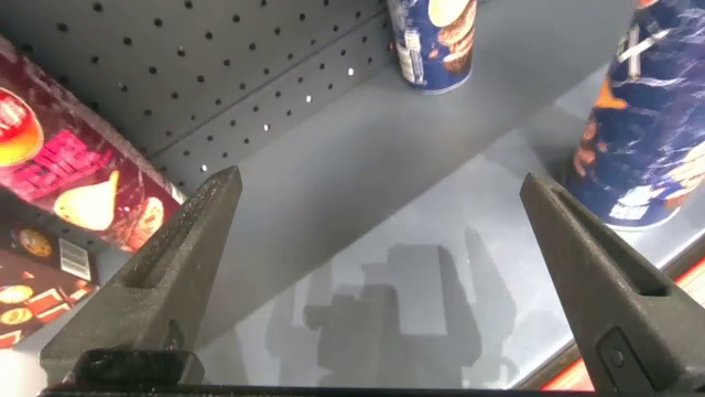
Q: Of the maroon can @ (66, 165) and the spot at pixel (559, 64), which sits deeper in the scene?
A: The farther one is the spot at pixel (559, 64).
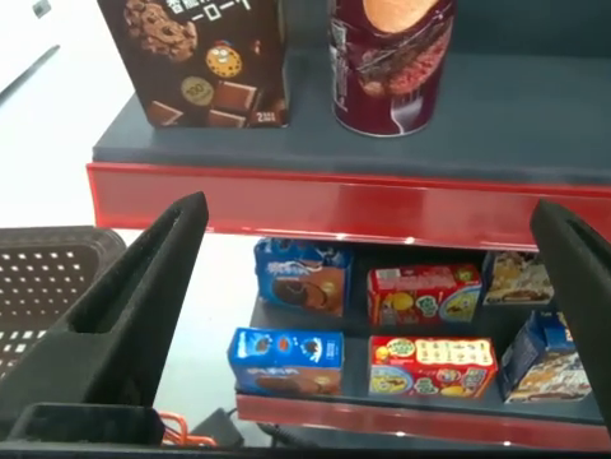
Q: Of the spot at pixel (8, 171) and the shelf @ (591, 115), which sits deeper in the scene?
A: The farther one is the spot at pixel (8, 171).
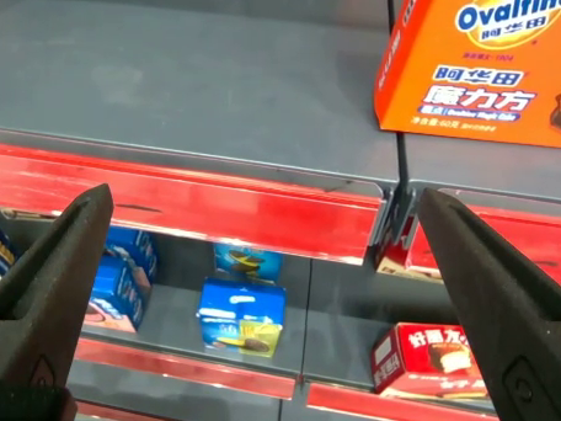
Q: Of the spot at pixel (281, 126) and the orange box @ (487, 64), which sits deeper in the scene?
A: The farther one is the spot at pixel (281, 126).
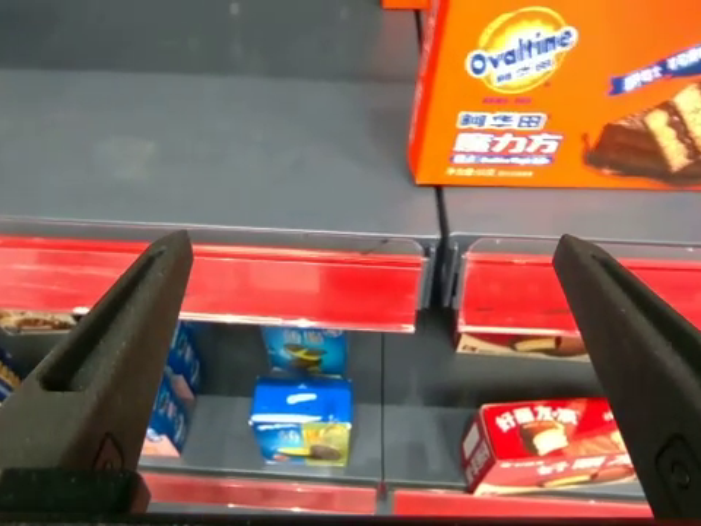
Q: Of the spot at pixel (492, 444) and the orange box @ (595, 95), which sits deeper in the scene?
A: The farther one is the spot at pixel (492, 444).
